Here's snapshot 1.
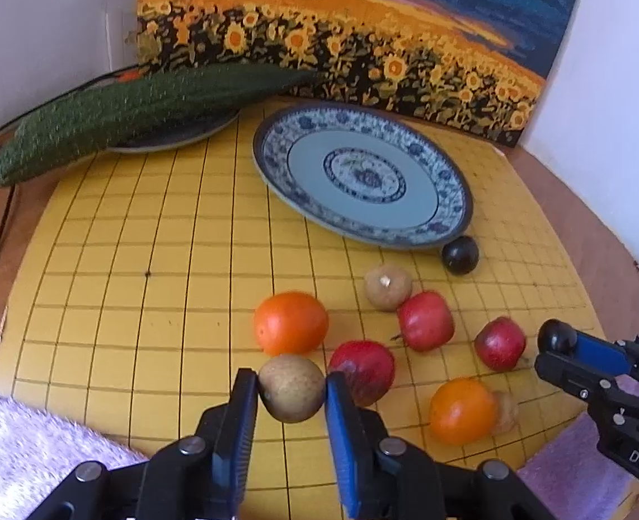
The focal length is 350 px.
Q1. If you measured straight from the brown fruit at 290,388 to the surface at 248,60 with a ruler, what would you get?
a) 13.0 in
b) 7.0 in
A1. a

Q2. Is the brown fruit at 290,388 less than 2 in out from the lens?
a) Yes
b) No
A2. b

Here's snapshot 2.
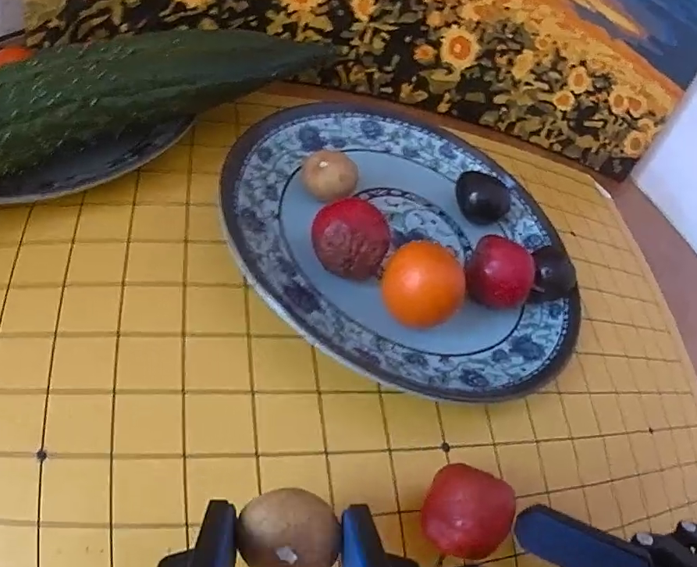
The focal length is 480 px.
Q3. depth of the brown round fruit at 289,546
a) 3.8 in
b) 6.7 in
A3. a

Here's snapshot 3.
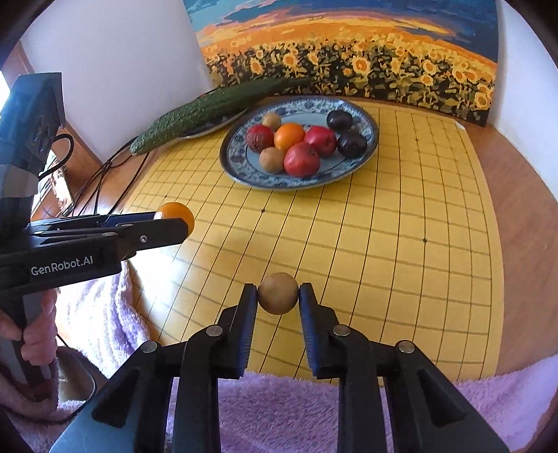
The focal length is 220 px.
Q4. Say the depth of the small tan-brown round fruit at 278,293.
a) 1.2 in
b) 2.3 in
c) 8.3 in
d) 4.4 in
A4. d

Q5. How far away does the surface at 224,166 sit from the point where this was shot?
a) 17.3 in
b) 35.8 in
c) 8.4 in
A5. c

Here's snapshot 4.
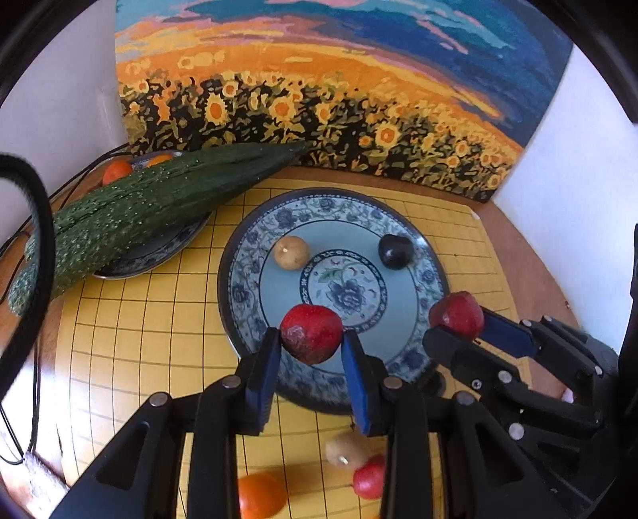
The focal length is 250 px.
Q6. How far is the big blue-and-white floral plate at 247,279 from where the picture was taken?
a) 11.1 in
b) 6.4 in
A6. b

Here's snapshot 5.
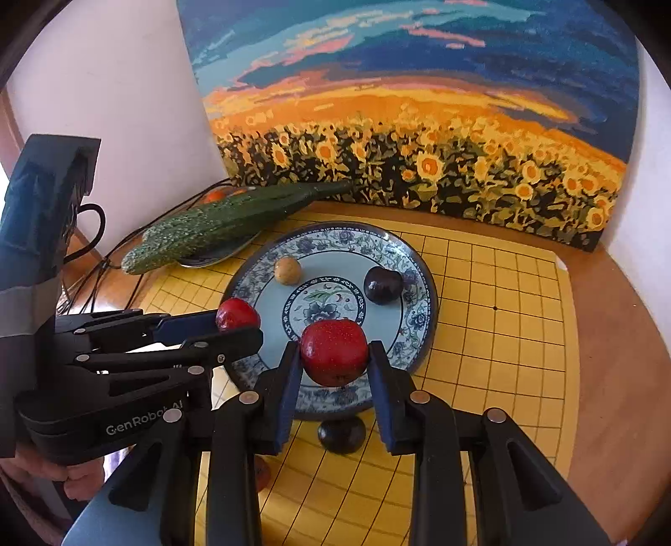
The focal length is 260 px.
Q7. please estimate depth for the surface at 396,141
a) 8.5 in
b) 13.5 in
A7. a

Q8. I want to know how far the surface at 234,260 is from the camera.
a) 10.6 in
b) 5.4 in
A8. a

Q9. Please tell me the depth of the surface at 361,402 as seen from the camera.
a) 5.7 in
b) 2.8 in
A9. a

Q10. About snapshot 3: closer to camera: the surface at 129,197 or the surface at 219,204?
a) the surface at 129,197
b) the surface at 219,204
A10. b

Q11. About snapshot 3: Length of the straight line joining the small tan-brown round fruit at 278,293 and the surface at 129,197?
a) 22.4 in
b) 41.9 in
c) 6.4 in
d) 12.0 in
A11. d

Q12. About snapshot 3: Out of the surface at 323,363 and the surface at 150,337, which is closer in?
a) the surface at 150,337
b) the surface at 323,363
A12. b

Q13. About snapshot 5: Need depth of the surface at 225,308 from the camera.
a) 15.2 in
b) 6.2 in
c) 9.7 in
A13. b

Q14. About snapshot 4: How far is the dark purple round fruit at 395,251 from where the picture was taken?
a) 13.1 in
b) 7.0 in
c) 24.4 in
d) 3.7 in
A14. b

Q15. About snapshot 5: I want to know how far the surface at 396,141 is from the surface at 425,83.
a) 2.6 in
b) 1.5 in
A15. a

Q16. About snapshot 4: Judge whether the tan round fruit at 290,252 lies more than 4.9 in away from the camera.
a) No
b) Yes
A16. b

